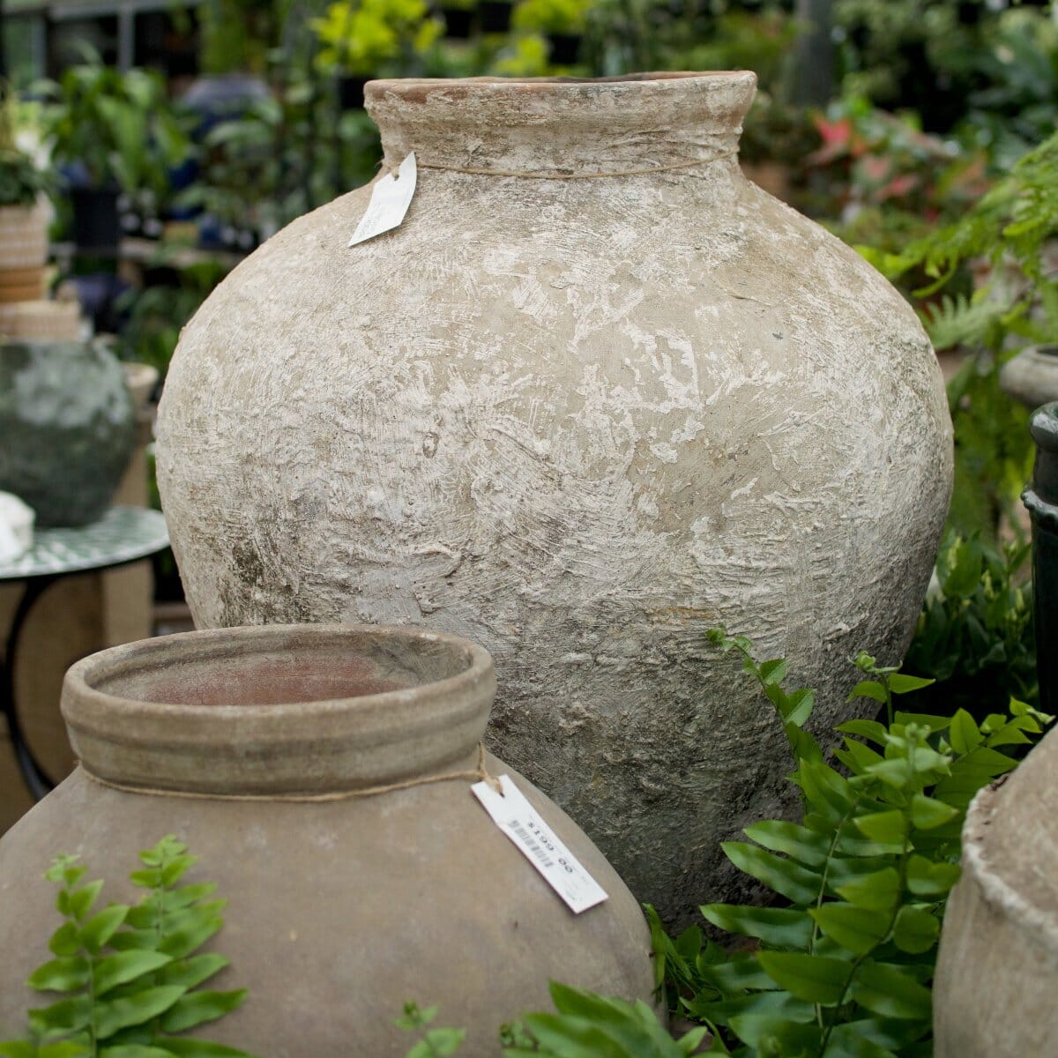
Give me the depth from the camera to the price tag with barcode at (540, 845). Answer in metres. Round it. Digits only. 1.31
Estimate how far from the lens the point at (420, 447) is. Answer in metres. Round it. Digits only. 1.52
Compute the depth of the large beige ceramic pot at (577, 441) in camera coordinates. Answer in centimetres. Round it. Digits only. 150
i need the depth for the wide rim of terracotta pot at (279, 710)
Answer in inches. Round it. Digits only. 49
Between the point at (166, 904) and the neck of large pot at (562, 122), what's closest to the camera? point at (166, 904)
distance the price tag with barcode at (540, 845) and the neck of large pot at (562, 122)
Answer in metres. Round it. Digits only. 0.57
